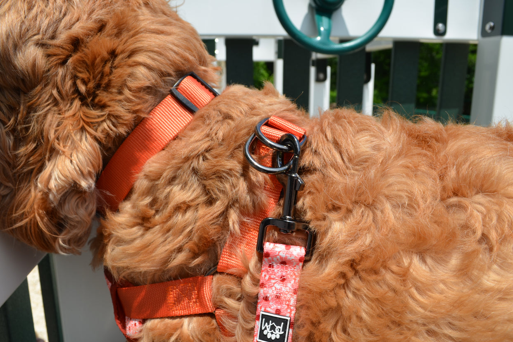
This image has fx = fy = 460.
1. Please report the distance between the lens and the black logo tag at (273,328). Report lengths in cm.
28.2 centimeters.
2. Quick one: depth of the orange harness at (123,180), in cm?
32.0 centimeters.
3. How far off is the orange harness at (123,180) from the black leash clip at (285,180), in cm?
11.4 centimeters.
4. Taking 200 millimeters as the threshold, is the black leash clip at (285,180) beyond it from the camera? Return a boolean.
True
